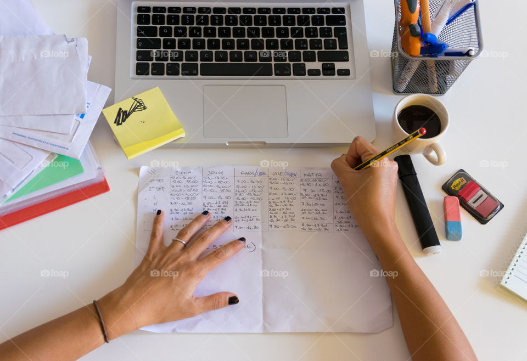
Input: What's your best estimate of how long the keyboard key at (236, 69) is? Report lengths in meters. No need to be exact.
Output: 0.09
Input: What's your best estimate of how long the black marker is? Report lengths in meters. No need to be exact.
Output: 0.13
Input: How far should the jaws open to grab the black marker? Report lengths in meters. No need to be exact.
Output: 0.02
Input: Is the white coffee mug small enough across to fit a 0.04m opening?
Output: No
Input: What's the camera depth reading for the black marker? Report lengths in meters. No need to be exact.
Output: 0.66
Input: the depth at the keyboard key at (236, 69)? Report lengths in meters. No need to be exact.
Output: 0.68
